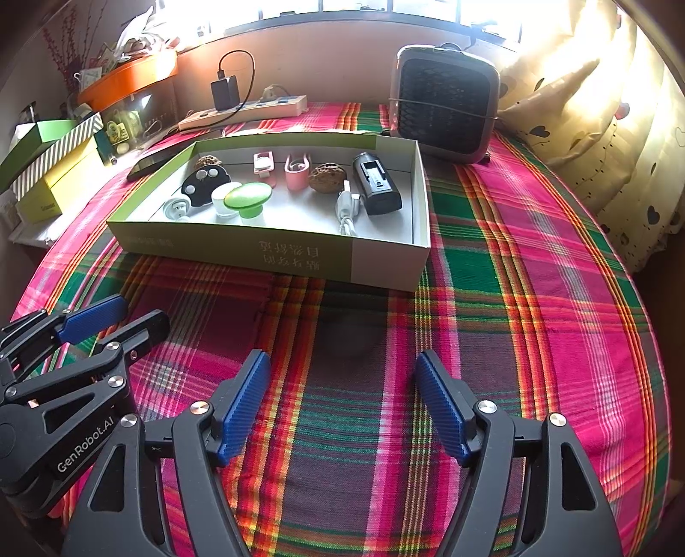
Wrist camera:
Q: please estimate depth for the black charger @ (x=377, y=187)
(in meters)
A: It's 0.178 m away.
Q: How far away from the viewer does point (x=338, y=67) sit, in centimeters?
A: 40.7 cm, roughly.
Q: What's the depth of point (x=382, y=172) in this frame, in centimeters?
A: Roughly 18.9 cm from the viewpoint.
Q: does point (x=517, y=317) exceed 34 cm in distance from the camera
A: no
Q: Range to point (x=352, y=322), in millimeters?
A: Estimated at 137 mm.
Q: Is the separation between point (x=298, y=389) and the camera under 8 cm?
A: no
